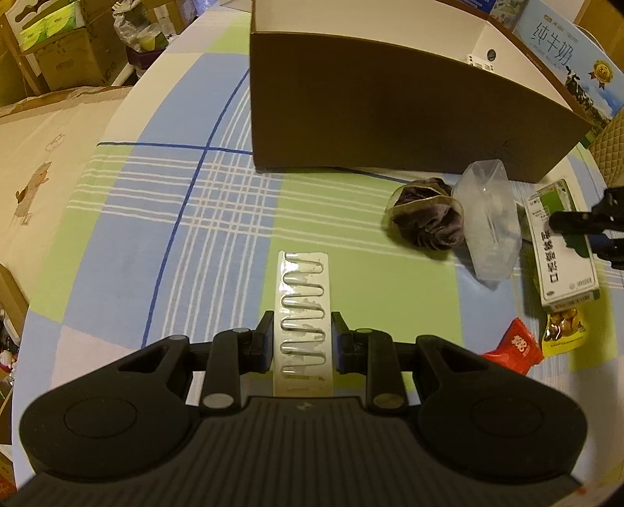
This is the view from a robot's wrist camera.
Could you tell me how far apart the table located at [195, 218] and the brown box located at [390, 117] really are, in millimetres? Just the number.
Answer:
159
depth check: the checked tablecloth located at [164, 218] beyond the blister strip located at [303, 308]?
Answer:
yes
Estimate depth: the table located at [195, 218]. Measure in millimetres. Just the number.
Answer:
204
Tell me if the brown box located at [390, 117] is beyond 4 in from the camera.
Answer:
yes
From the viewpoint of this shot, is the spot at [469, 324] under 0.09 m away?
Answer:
no
